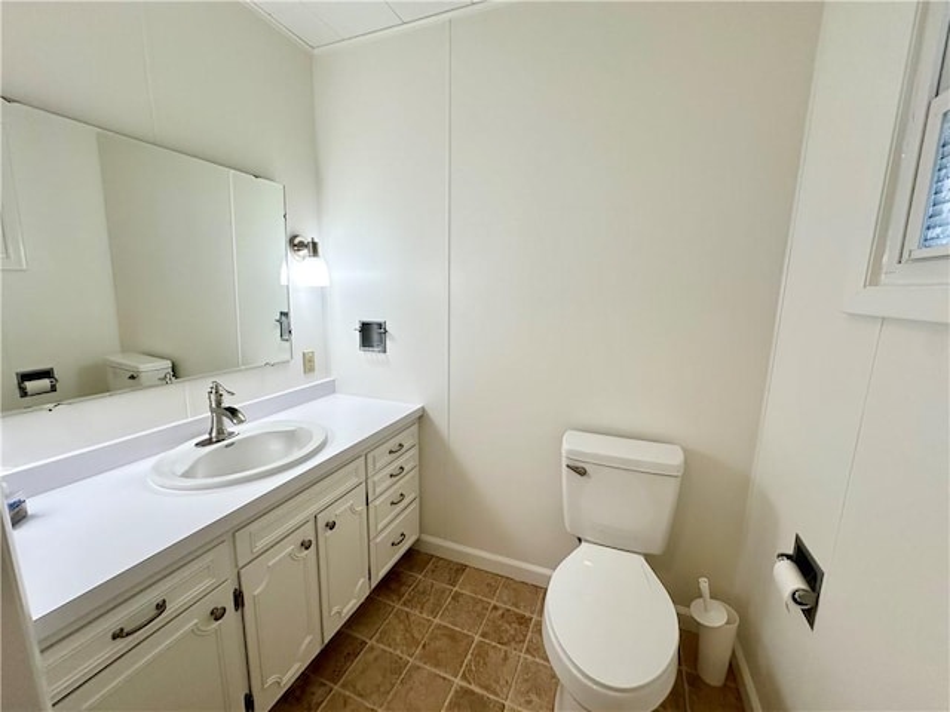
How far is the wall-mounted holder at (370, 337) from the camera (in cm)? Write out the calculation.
Edge pixels: (372, 320), (372, 352)
Actual size parallel to the image plane: about 16.1 cm
Size in the image = 352 - 320 = 32 px
Focal length: about 390 px
Distance = focal length * actual size / size in the image = 390 * 16.1 / 32 = 196.2 cm
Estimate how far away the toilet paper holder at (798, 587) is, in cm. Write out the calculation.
Edge pixels: (795, 534), (811, 629)
Actual size parallel to the image plane: about 24.6 cm
Size in the image = sqrt((811 - 795)^2 + (629 - 534)^2) = 96 px
Distance = focal length * actual size / size in the image = 390 * 24.6 / 96 = 99.9 cm
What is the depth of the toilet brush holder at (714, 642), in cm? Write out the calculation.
Edge pixels: (711, 598), (719, 687)
Actual size parallel to the image plane: about 31.8 cm
Size in the image = sqrt((719 - 711)^2 + (687 - 598)^2) = 89 px
Distance = focal length * actual size / size in the image = 390 * 31.8 / 89 = 139.3 cm
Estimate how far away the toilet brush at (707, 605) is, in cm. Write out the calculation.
Edge pixels: (698, 579), (727, 622)
Actual size parallel to the image plane: about 19.0 cm
Size in the image = sqrt((727 - 698)^2 + (622 - 579)^2) = 52 px
Distance = focal length * actual size / size in the image = 390 * 19.0 / 52 = 142.5 cm
